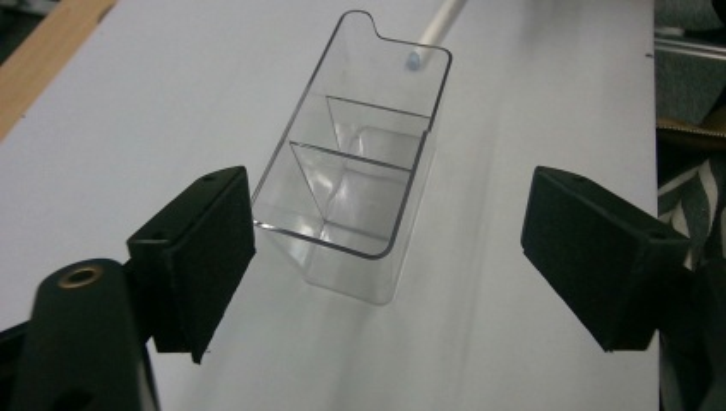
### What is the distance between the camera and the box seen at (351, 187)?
10.7in

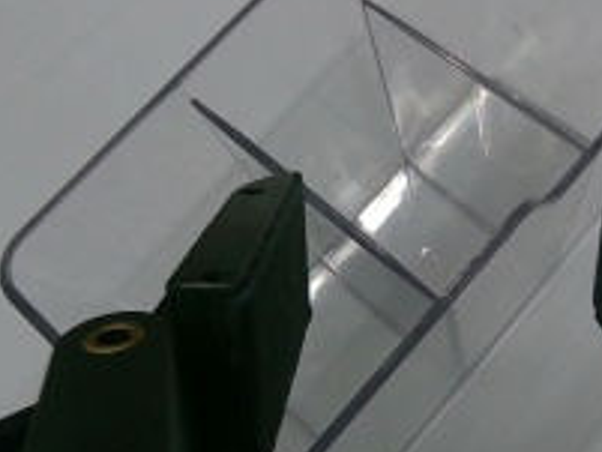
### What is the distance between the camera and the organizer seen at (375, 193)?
8.5in

